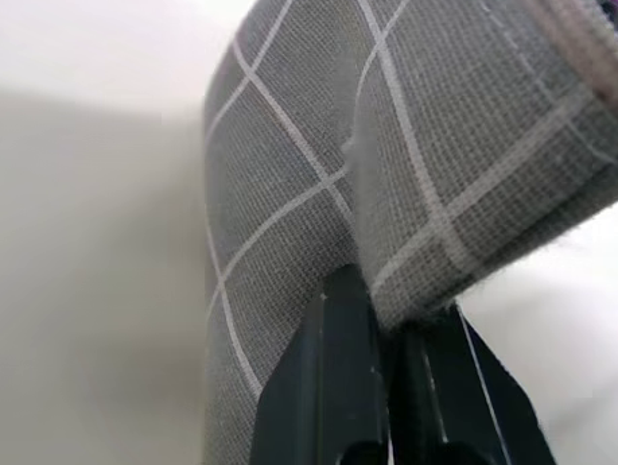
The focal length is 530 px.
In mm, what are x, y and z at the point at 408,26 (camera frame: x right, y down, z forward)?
(15, -31, 81)

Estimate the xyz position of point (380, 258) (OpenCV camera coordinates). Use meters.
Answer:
(0.010, 0.003, 0.072)

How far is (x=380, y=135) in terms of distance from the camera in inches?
3.11

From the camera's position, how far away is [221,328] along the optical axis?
0.118m

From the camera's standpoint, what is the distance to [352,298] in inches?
2.78

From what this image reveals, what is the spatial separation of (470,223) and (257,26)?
8.8 centimetres

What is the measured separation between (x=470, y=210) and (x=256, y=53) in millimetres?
84

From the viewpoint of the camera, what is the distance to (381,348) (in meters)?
0.071

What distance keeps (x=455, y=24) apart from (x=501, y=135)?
20mm

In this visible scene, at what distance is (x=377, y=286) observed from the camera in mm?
72

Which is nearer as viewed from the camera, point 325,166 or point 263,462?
point 263,462

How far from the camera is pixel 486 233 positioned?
62 millimetres

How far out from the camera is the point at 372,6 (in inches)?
3.68

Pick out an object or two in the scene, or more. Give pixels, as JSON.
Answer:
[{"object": "pouch", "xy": [346, 97]}]

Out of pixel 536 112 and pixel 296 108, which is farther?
pixel 296 108

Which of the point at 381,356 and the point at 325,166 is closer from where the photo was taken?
the point at 381,356

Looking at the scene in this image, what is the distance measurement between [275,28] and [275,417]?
0.093 metres

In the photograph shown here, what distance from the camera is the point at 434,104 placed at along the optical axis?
70 millimetres
